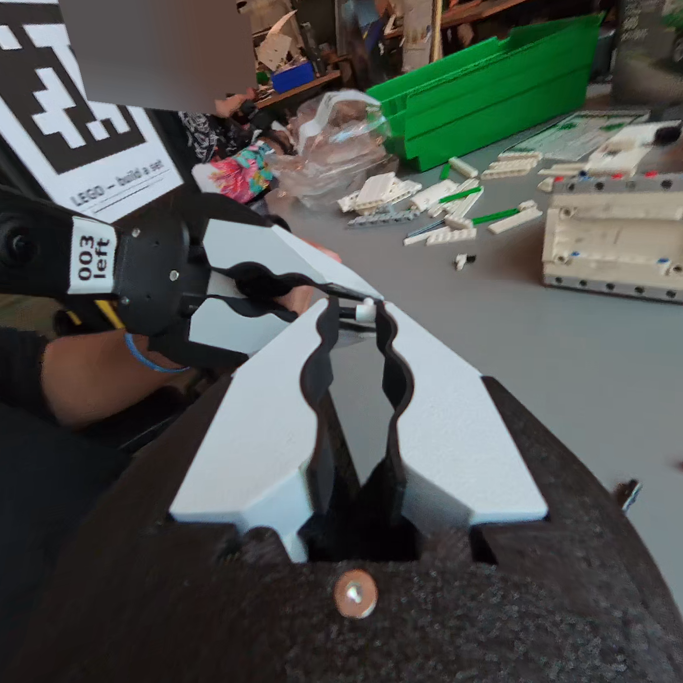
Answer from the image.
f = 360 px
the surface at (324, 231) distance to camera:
49 centimeters
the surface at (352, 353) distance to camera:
29 centimeters
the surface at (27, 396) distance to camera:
36 centimeters
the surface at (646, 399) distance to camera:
18 centimeters
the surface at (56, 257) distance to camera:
18 centimeters
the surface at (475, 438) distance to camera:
8 centimeters
